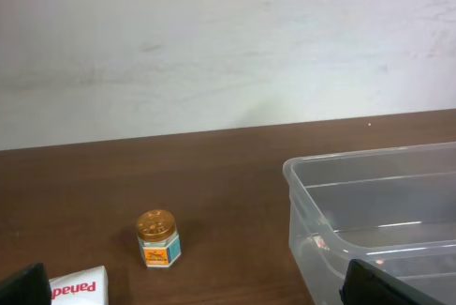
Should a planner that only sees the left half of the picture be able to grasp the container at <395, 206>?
no

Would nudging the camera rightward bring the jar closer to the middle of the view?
no

